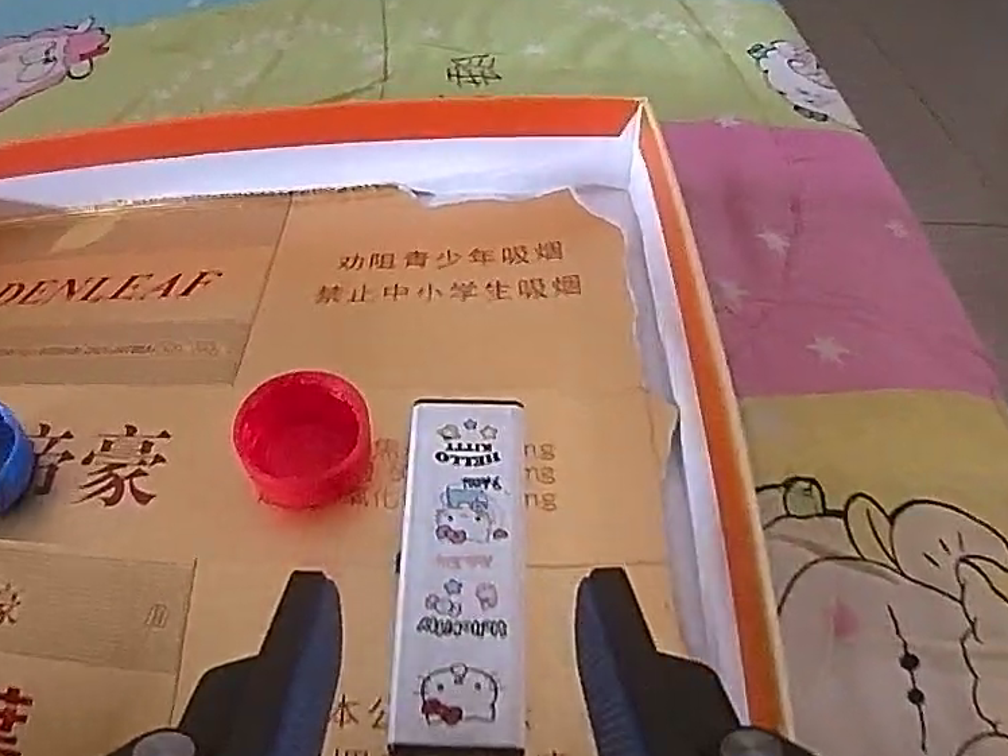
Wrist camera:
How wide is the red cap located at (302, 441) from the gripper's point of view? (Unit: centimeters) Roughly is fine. Something like 3 cm.
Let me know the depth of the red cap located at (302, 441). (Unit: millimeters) 188 mm.
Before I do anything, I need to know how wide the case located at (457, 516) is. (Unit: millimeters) I'd say 25 mm.
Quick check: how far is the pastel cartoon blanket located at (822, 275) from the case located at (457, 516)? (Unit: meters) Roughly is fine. Somewhere around 0.14 m.
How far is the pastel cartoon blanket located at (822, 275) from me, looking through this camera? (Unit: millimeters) 230 mm, roughly.
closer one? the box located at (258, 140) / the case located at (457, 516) The case is closer.
